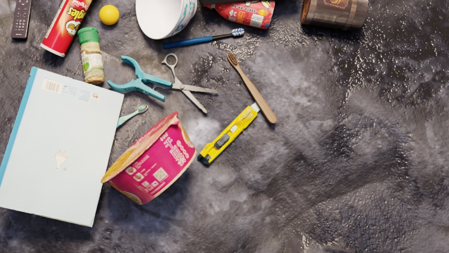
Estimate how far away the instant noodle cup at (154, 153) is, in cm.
83.5
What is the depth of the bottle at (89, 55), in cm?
94.7
